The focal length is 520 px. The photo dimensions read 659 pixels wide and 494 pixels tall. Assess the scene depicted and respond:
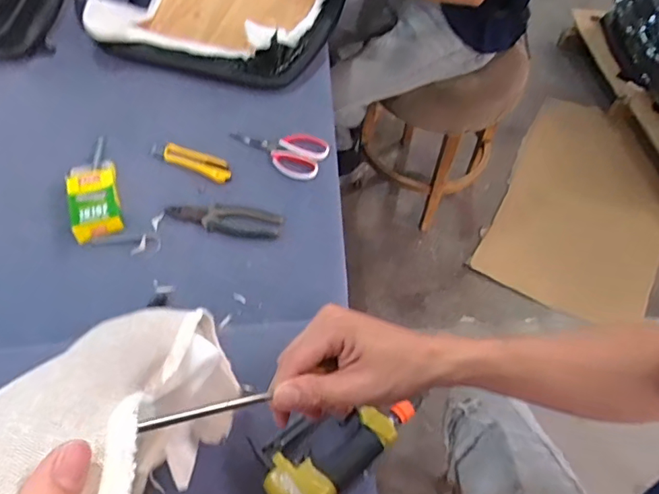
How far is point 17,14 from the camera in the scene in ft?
3.535

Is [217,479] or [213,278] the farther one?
[213,278]

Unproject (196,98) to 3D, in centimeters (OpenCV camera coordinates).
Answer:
(-27.1, -30.2, 106.0)

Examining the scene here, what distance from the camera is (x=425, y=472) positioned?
131.0cm

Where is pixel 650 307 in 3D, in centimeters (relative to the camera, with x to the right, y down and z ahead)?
(121.2, 22.8, 196.9)

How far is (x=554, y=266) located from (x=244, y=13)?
1481mm

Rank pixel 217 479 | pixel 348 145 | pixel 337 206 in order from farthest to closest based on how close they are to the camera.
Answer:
pixel 348 145 → pixel 337 206 → pixel 217 479

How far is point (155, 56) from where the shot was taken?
108.1 cm

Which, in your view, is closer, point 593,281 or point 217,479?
point 217,479

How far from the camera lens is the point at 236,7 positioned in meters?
1.220

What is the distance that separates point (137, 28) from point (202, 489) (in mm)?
897

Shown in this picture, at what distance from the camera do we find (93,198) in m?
0.849

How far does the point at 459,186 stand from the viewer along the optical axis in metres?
1.818

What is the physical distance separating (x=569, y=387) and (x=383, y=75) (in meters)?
1.063

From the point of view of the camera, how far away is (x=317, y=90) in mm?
1087

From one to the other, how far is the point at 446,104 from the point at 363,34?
329mm

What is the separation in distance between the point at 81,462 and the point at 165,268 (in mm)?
639

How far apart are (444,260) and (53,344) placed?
125.8 centimetres

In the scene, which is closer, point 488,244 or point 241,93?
point 241,93

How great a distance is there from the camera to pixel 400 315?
1620 millimetres

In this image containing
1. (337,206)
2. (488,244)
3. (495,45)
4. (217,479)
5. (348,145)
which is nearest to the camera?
(217,479)

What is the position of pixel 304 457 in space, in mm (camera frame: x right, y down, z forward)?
(-30, 252, 623)

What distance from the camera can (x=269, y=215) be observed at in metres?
0.870
